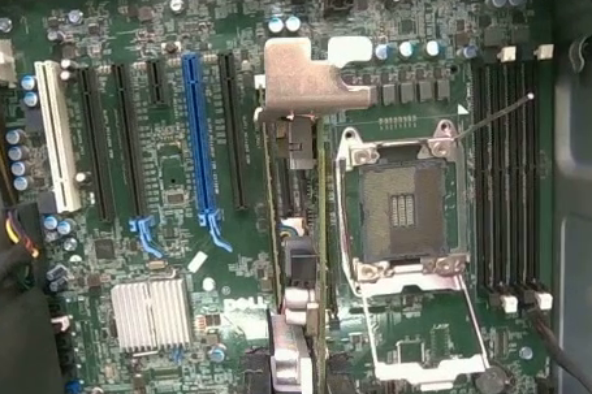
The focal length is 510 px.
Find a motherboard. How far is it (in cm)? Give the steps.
Location: (246, 157)
Endpoints: (26, 199), (550, 162)
Size in pixels = √((550 - 26)² + (199 - 162)²) = 525 px
True size ≈ 31.3 cm
Depth = focal length · true size / size in pixels = 510 · 31.3 / 525 = 30.4 cm
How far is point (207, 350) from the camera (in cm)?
32.3
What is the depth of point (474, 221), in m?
0.307
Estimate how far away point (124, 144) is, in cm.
29.7
